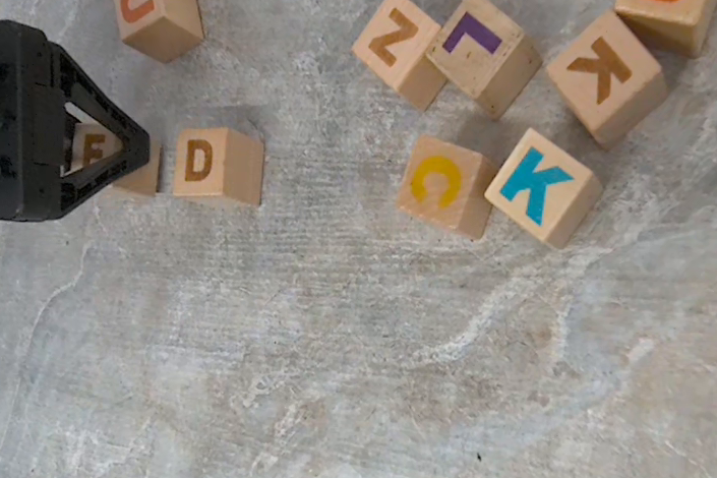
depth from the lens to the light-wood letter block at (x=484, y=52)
0.262 m
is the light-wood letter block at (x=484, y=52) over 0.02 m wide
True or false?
true
